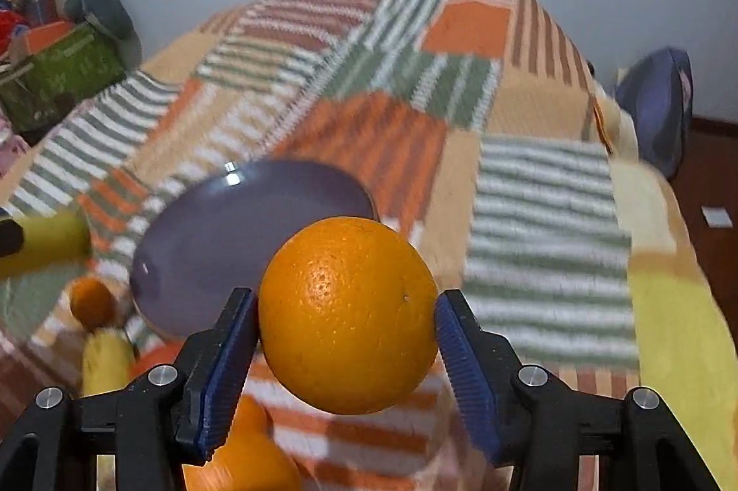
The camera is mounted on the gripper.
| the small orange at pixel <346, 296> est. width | 5 centimetres |
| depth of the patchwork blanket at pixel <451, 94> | 43 centimetres |
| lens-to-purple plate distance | 31 centimetres |
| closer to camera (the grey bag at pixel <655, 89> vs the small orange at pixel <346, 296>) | The small orange |
